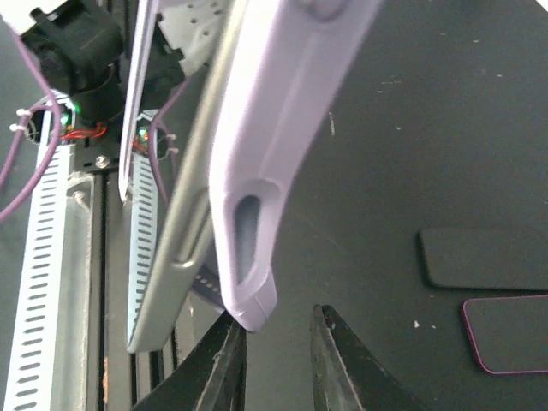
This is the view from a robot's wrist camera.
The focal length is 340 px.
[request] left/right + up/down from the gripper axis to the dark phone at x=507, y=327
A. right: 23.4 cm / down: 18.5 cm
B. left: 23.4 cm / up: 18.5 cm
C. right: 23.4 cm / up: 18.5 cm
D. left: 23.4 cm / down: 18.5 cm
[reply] A. right: 23.4 cm / down: 18.5 cm
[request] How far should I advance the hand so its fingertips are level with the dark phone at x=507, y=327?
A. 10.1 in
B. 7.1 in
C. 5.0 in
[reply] B. 7.1 in
